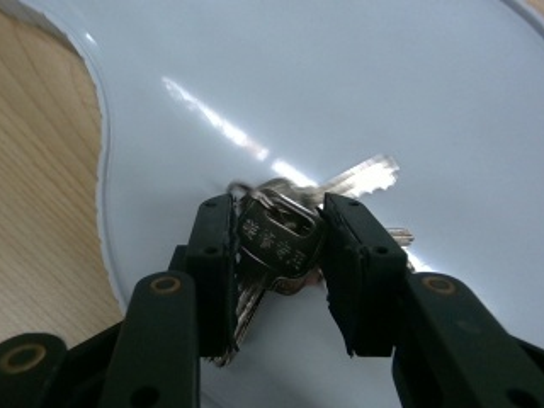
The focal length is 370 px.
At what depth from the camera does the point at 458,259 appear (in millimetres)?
125

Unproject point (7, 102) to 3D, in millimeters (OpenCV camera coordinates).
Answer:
(-97, -37, 128)

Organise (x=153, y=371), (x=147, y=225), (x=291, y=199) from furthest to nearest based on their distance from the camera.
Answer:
(x=147, y=225) → (x=291, y=199) → (x=153, y=371)

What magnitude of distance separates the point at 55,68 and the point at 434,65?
0.440 feet

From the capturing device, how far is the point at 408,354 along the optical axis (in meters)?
0.071

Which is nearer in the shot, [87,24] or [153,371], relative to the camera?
[153,371]

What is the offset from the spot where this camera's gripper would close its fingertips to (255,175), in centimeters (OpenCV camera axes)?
(-0.7, -1.5, 0.7)

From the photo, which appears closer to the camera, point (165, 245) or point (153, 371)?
point (153, 371)

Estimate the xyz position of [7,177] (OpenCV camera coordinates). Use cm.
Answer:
(-9.5, -1.0, 12.6)

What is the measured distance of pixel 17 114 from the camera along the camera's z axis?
12.8cm

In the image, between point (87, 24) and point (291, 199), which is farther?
point (87, 24)

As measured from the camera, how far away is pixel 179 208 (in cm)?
11.6

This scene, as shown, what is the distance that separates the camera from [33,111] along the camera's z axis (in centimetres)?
12.8

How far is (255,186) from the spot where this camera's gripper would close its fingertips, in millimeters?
14

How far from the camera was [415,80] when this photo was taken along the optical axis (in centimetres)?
12.7

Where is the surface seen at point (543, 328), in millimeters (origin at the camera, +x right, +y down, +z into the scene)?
(87, 40, 124)

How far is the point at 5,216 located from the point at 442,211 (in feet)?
0.497

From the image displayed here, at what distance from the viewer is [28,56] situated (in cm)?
12.9

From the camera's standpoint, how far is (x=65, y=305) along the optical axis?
12.5cm

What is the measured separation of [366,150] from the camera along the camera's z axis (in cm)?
12.5

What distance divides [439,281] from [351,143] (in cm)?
6.2

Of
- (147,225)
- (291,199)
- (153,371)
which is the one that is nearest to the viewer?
(153,371)

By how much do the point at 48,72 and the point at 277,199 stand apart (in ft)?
0.336

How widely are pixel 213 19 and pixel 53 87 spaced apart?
2.50 inches

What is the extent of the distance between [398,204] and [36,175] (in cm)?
12.7

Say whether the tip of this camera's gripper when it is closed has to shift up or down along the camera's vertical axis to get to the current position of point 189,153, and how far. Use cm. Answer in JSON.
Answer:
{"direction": "up", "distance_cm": 2.2}

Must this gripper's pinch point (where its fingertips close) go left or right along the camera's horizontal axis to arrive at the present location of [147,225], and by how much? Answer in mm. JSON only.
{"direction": "left", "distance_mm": 41}
